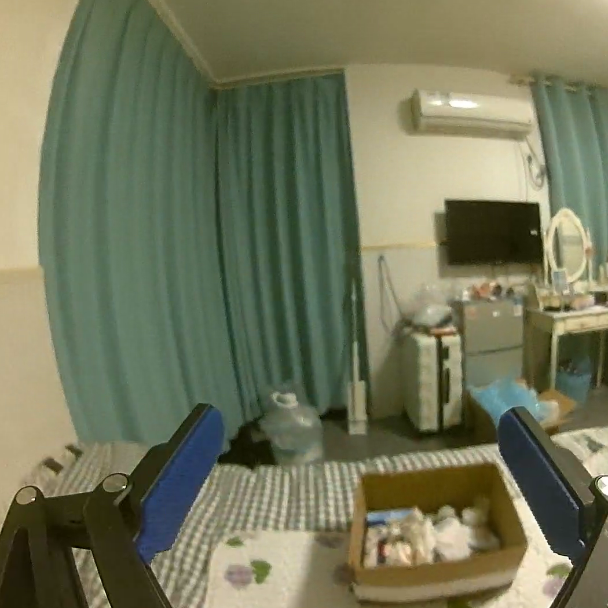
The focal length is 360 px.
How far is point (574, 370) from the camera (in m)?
2.044
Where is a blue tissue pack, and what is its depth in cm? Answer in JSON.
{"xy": [390, 517], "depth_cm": 45.9}
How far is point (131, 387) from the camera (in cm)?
107.2
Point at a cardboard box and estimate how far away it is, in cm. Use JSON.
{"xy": [499, 558], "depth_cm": 30.5}
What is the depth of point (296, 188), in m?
2.207
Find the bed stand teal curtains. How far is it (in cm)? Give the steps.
Location: (245, 268)
Edges: (222, 248), (358, 240)
Apparent size = sqrt((358 - 222)**2 + (248 - 240)**2) = 136 px
Actual size ~ 89.0 cm
Depth = focal length * actual size / apparent size = 360 * 89.0 / 136 = 235.6 cm
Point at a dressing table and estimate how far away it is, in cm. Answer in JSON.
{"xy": [586, 327], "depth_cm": 194.0}
